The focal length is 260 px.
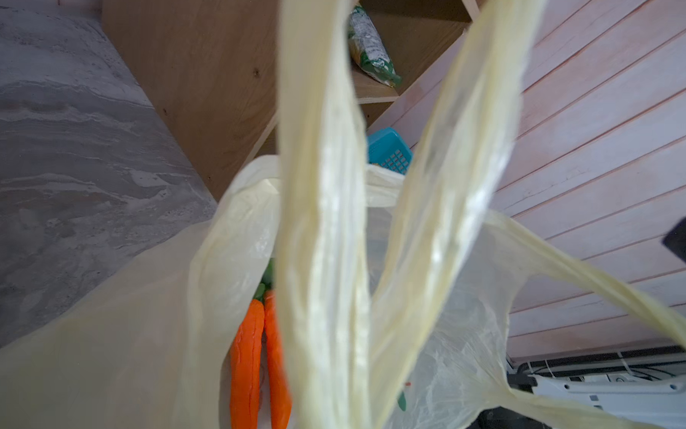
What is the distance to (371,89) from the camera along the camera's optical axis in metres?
0.398

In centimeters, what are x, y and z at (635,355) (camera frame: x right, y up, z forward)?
(63.1, -28.4, 54.4)

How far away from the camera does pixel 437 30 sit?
417mm

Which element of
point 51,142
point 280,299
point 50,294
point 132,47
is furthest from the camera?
point 132,47

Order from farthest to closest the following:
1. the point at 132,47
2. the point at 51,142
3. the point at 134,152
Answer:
1. the point at 132,47
2. the point at 134,152
3. the point at 51,142

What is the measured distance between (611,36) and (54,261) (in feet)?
2.555

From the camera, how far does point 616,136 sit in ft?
1.533

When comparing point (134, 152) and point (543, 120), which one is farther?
point (543, 120)

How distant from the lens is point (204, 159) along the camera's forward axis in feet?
1.053

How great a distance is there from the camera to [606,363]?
56.7 centimetres

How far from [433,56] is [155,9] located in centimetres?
38.2

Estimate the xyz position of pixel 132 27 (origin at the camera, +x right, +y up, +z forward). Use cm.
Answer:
(-24.7, 20.4, 30.6)

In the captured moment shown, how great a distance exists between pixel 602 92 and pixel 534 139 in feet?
0.361

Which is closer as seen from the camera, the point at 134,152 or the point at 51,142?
the point at 51,142

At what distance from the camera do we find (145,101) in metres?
0.336

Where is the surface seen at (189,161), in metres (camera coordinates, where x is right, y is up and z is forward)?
(-0.202, 0.064, 0.338)

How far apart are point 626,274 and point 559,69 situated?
408 millimetres

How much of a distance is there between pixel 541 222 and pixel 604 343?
309 millimetres

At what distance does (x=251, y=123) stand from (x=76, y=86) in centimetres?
21.4

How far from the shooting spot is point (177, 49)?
0.918 feet

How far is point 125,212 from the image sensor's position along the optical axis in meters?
0.265

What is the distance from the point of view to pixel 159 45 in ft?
0.960
